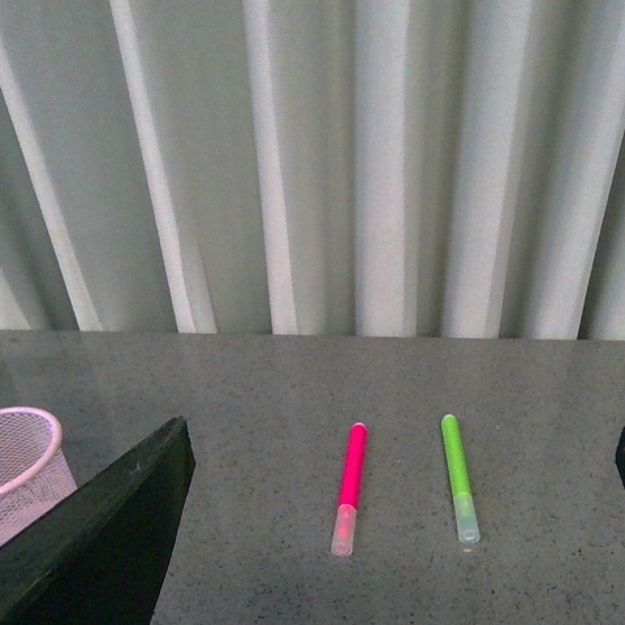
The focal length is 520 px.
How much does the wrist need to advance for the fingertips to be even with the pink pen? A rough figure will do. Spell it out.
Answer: two hundred twenty-five millimetres
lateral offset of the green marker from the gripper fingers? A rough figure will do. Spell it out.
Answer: seventy-nine millimetres right
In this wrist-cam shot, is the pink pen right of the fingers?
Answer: no
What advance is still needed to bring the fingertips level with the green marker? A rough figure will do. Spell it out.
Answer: two hundred thirty-three millimetres
